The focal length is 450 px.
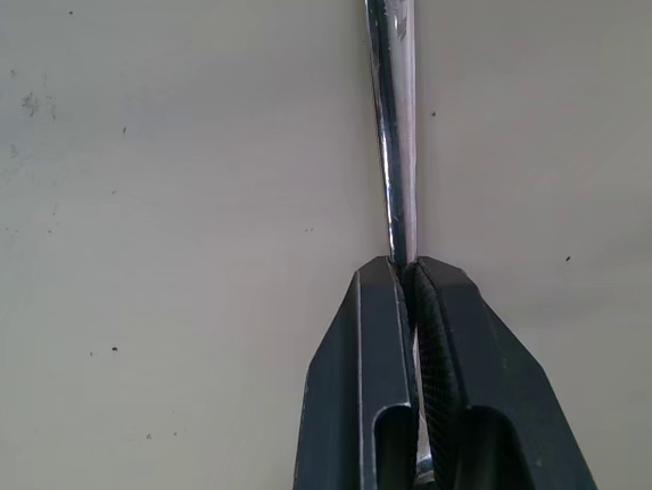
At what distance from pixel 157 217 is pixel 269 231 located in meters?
0.03

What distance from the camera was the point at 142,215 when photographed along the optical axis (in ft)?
0.37

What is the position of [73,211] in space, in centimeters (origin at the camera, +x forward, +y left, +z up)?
(11.4, 6.4, 0.9)

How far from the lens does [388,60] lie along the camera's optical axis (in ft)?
0.31

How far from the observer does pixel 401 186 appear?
9.7 cm

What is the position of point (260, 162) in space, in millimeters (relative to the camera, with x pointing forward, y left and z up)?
(106, 16, 20)

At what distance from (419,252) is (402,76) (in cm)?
3.8

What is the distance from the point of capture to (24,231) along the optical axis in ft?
0.38

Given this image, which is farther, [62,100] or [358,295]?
[62,100]

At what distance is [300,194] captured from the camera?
0.10m

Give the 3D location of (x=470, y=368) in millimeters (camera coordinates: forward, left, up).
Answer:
(63, -20, -17)

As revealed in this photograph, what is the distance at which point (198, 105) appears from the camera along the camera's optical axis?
0.353 feet

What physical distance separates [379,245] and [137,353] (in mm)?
67

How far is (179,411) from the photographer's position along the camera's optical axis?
114 mm

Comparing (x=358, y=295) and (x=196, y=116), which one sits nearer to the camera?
(x=358, y=295)

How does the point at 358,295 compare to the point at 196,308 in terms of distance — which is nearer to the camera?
the point at 358,295

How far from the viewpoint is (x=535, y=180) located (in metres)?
0.10

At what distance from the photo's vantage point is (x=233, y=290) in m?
0.11

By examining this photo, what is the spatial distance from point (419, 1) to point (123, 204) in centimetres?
8.4

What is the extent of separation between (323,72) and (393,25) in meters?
0.02

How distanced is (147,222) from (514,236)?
0.09m
